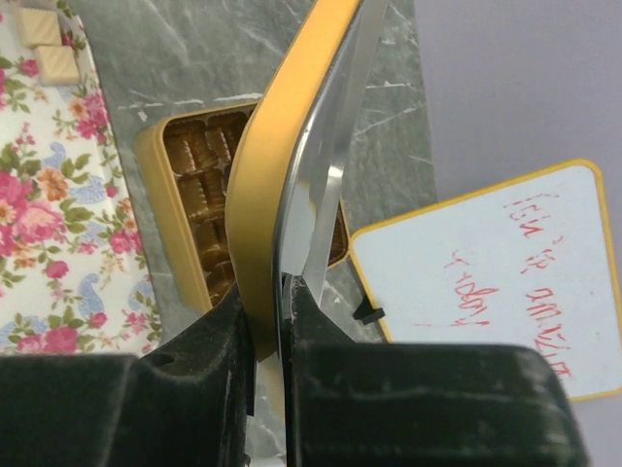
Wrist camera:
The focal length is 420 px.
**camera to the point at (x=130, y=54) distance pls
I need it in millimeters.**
Maybe 357 mm.

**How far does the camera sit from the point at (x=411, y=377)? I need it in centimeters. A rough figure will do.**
Estimated at 3 cm.

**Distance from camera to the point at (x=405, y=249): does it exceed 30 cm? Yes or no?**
yes

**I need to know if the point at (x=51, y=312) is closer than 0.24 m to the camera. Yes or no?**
no

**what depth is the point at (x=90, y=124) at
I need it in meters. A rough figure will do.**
Approximately 0.33 m.

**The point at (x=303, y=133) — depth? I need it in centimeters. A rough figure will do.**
9 cm.

